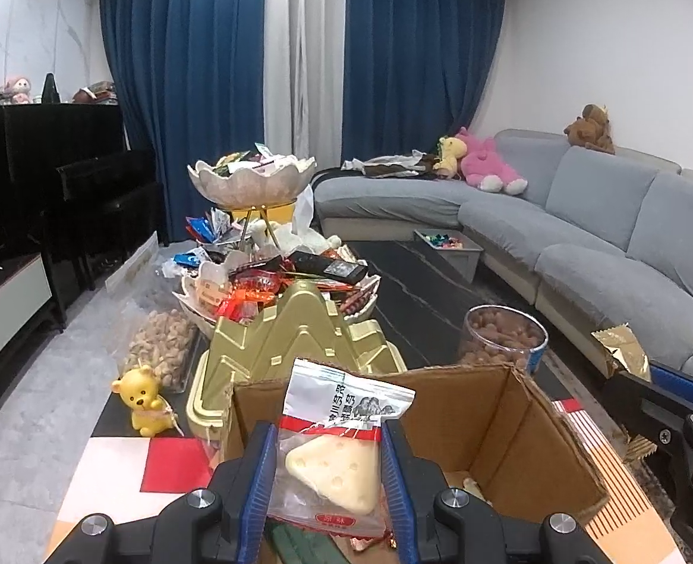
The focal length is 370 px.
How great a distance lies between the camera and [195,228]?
821 mm

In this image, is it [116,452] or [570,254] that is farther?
[570,254]

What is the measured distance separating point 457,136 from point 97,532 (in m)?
2.83

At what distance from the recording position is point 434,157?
88.39 inches

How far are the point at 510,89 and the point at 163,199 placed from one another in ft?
9.17

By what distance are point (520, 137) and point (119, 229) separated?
2631mm

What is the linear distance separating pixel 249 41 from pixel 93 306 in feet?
6.34

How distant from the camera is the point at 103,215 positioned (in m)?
1.55

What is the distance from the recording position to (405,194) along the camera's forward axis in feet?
6.12

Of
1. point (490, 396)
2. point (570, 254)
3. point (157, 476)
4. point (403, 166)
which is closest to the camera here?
point (490, 396)

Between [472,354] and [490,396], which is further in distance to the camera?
[472,354]

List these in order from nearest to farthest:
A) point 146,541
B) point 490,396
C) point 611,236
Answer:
point 146,541 < point 490,396 < point 611,236

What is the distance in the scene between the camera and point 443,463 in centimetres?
32.0

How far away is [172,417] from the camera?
37.8 centimetres

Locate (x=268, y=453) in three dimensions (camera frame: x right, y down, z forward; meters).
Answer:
(-0.023, 0.049, 0.095)

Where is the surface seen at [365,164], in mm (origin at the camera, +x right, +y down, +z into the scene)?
(114, -676, 2024)

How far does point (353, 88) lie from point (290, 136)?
567mm

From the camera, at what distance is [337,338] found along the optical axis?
0.979 ft

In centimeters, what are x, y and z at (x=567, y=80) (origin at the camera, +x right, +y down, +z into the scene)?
(148.0, -141.5, 185.7)

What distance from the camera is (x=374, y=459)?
10.9 cm

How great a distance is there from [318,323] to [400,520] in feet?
0.74

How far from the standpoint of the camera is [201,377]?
313 millimetres

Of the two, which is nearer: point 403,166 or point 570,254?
point 570,254
